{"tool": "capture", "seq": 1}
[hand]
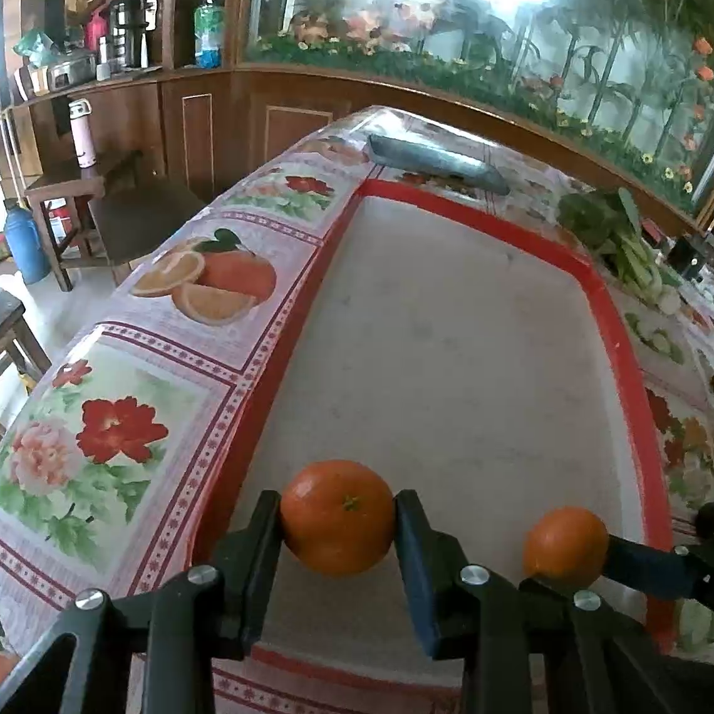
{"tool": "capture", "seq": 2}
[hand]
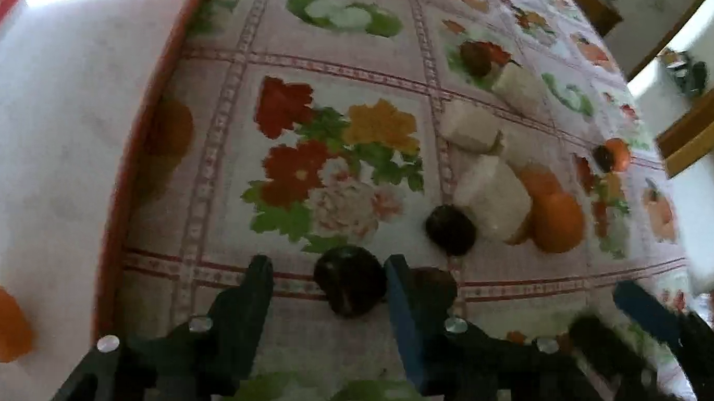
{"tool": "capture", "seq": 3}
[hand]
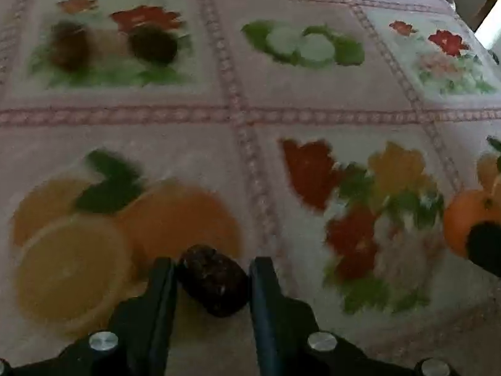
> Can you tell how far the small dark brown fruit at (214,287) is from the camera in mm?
112 mm.
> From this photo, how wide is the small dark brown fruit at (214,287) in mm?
18 mm.
